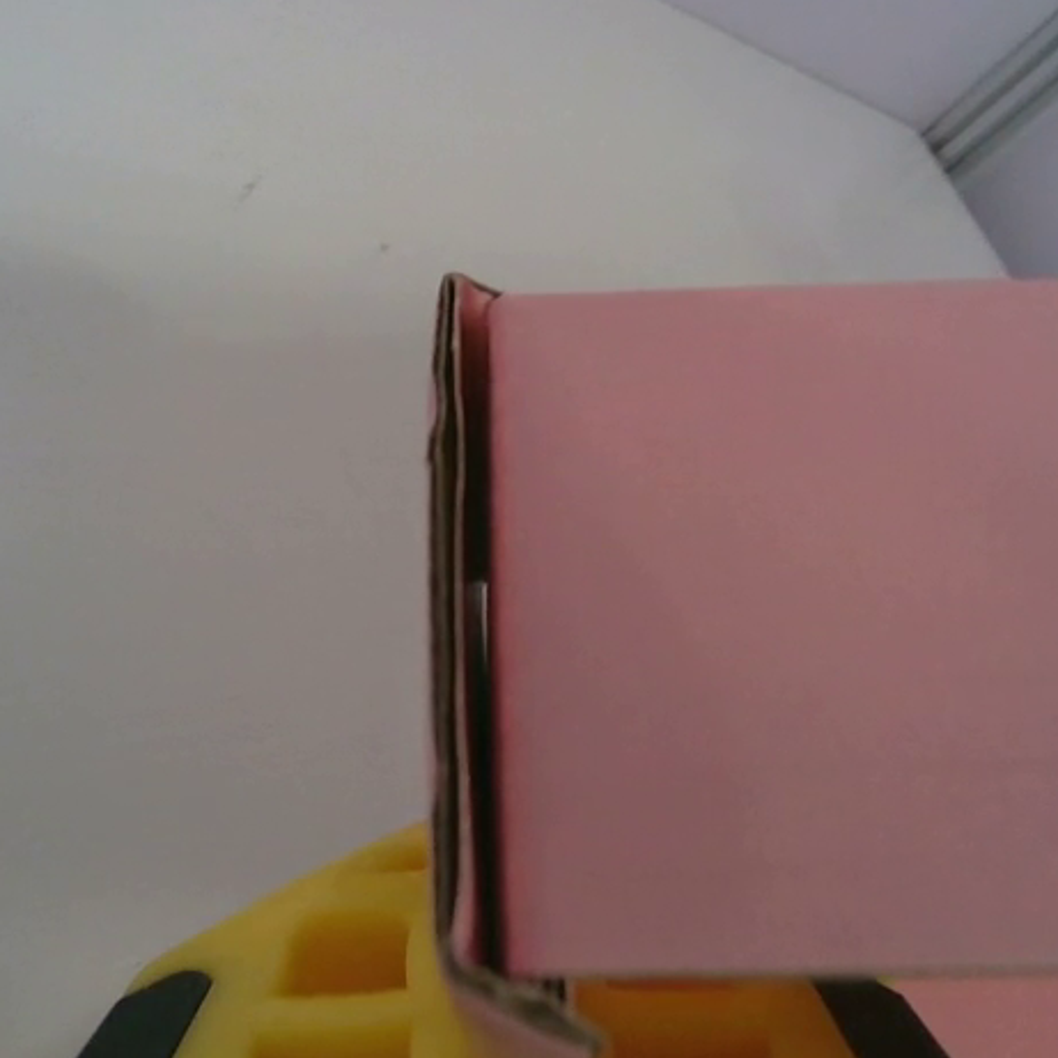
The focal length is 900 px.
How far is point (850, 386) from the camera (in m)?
0.061
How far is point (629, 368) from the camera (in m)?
0.061
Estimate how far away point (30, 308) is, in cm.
18.7
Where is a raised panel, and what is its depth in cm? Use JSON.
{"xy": [854, 625], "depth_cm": 5.6}
